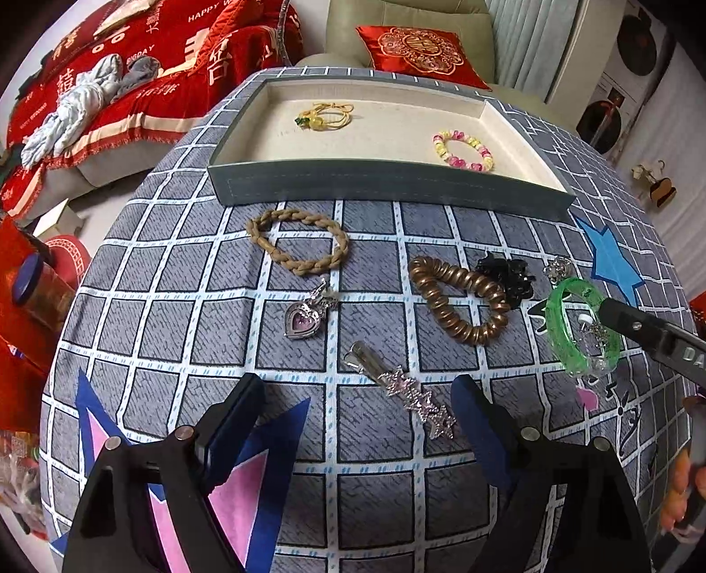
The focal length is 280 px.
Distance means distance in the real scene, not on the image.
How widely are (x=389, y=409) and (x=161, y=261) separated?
16.7 centimetres

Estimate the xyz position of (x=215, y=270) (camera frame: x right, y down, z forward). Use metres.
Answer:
(-0.082, -0.011, 0.150)

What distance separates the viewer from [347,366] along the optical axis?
0.125 m

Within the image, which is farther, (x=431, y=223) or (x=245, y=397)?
(x=431, y=223)

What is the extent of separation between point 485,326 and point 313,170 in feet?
0.439

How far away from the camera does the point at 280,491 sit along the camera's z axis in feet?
0.300

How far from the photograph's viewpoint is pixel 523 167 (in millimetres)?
240

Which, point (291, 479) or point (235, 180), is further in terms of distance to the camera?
point (235, 180)

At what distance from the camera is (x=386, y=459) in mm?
103

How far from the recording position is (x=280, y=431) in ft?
0.348

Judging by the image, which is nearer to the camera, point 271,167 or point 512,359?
point 512,359

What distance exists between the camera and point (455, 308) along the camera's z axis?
0.146 meters

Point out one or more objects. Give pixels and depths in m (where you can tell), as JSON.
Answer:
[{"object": "star hair clip", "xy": [404, 390], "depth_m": 0.119}, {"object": "grey tray", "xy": [389, 180], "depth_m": 0.170}, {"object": "yellow cord bracelet", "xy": [324, 117]}, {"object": "bronze coil tie", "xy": [460, 299]}, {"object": "heart pendant", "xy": [304, 319], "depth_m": 0.134}, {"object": "pink-yellow bead bracelet", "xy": [462, 149]}]

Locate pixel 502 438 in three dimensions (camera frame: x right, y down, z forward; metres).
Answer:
(0.047, 0.047, 0.067)

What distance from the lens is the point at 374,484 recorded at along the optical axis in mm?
97

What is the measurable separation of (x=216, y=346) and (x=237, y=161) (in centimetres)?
14.9

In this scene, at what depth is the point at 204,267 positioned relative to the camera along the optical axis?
151 mm
